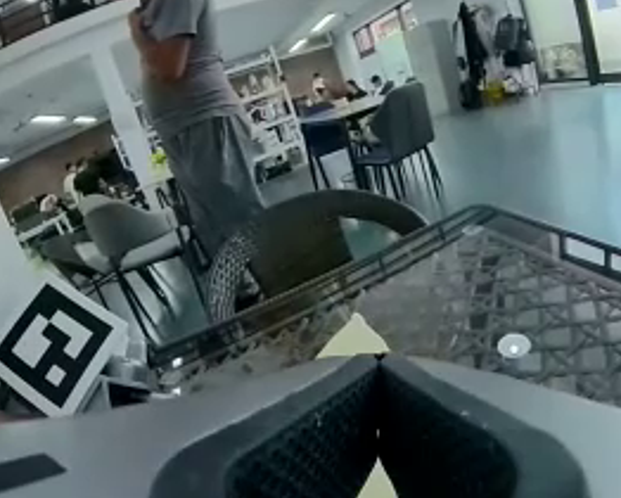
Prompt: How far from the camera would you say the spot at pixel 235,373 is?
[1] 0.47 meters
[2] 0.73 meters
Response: 1

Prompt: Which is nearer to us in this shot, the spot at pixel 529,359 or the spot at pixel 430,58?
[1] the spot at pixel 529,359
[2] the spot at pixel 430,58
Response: 1

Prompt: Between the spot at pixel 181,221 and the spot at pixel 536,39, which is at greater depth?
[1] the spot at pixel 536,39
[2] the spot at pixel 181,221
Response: 1

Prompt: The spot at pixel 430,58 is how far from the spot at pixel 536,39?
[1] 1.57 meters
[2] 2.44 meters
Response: 1

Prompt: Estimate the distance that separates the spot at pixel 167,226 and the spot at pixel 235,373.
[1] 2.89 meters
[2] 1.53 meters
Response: 2

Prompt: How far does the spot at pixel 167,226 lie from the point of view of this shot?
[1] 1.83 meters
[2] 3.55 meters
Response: 1

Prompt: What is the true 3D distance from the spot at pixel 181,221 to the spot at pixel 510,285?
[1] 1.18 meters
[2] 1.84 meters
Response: 2

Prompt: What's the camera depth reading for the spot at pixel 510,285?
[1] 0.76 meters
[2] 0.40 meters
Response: 2

